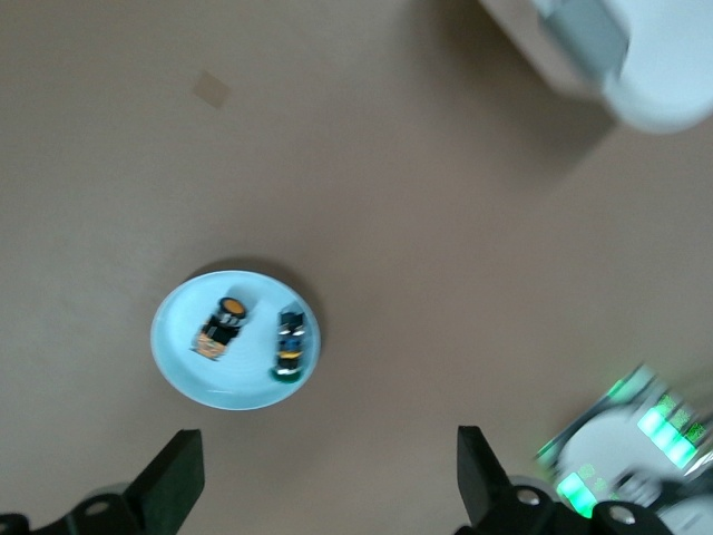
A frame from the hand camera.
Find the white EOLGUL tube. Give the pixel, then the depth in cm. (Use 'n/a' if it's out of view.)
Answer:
n/a
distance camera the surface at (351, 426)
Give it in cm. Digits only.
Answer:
58.7
